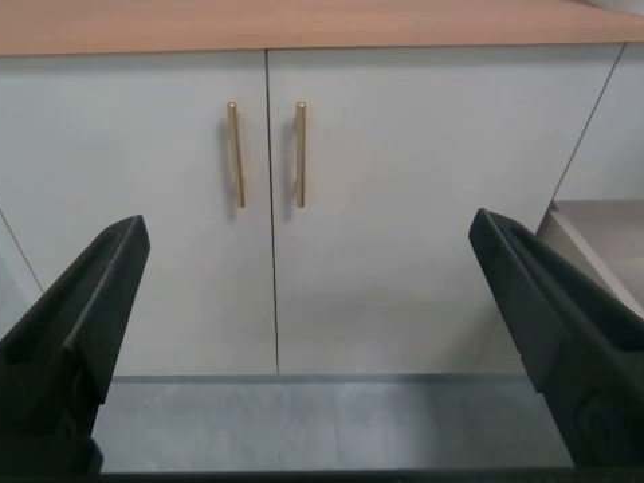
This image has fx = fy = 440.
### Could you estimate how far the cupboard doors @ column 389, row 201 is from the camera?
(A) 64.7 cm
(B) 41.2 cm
A

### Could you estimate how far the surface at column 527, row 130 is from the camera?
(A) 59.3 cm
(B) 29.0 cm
A

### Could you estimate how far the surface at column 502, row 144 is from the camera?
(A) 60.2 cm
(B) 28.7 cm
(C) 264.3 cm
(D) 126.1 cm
A

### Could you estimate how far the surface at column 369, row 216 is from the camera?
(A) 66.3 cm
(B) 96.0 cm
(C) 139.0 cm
A

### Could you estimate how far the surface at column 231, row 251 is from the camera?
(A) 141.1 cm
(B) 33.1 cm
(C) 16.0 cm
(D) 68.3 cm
D

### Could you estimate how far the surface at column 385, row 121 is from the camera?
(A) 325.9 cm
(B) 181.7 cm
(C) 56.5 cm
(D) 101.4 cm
C

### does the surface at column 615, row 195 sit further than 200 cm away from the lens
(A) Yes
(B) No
B

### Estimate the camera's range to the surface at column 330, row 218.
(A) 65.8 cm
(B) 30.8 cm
A

